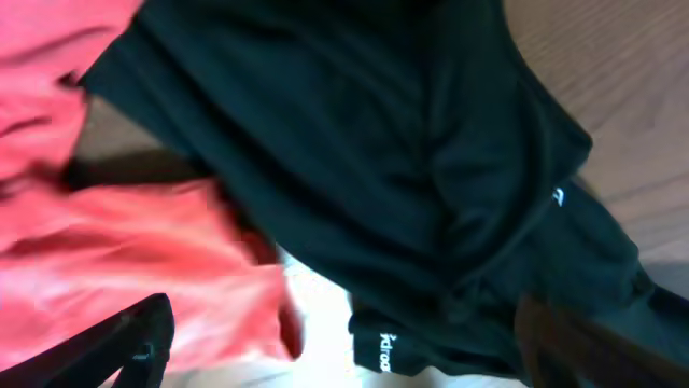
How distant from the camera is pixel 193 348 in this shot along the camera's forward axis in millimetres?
275

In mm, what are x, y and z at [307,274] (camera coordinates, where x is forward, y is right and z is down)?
(276, -27, 65)

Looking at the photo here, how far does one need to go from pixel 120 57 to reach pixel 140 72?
0.054ft

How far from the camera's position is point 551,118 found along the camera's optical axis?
0.796 feet

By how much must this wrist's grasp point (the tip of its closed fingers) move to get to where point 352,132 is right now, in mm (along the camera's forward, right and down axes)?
(157, 8, -78)

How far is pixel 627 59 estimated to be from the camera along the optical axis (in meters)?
0.246

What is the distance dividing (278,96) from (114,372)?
20.1 cm

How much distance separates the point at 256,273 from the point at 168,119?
0.130 meters

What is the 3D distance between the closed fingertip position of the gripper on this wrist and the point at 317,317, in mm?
203

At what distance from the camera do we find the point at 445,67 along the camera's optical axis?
0.241 m

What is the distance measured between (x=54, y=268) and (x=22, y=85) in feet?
0.426

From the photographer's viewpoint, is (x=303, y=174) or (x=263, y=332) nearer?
(x=303, y=174)

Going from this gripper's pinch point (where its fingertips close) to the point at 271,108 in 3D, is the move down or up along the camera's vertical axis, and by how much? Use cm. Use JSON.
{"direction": "up", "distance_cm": 9.4}

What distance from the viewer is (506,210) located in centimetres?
25.5

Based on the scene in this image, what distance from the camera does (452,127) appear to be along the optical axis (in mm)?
249

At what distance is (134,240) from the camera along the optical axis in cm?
25.8

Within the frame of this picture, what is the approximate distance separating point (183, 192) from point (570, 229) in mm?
287

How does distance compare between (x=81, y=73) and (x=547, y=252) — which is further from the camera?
(x=547, y=252)

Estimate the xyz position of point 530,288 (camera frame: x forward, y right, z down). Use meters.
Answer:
(0.273, 0.148, 0.075)

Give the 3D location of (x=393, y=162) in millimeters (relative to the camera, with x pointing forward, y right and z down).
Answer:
(257, 38, -22)

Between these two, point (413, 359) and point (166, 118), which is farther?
point (413, 359)

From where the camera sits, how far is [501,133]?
249 millimetres

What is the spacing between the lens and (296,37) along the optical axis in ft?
0.776

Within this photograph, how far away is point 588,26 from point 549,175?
106mm

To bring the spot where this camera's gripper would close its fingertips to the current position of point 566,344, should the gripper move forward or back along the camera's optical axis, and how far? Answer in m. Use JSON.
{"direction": "back", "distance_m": 0.020}
